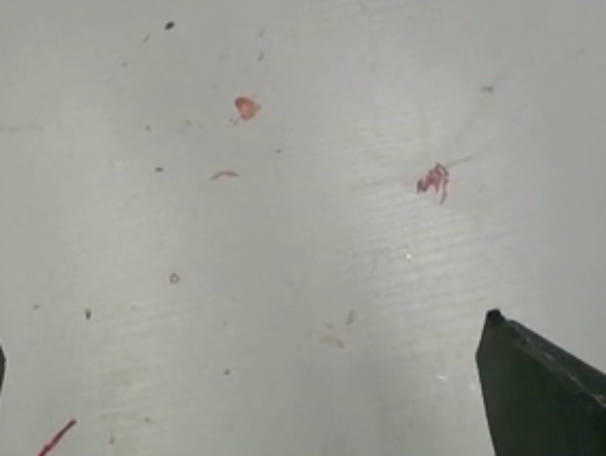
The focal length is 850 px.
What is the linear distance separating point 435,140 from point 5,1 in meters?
0.23

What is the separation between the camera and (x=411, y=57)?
1.264ft

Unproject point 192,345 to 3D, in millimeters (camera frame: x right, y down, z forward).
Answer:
(-46, 48, 346)

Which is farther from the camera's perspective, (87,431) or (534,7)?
(534,7)

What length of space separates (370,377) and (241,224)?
0.09m

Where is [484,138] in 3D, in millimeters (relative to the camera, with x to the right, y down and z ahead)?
(77, -38, 364)

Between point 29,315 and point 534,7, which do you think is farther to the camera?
point 534,7

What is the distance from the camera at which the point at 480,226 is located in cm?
34.9

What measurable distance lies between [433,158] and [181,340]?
131 mm

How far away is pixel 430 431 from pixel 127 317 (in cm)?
13.3

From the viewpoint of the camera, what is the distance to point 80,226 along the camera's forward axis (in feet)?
1.23

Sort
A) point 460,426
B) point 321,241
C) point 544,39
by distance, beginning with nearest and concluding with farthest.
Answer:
1. point 460,426
2. point 321,241
3. point 544,39

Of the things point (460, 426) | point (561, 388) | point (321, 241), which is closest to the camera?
point (561, 388)

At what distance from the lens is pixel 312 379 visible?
33.4cm

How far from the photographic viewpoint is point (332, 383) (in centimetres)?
33.2

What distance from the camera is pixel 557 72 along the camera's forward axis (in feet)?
1.22

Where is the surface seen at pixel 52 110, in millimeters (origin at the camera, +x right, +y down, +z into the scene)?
(-120, -56, 401)

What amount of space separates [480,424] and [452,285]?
0.06 meters

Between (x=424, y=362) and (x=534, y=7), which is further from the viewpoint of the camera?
(x=534, y=7)

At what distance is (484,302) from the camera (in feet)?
1.10

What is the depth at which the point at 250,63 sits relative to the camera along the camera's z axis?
39.6 centimetres

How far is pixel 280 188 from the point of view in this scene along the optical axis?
1.208ft

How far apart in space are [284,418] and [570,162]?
158mm
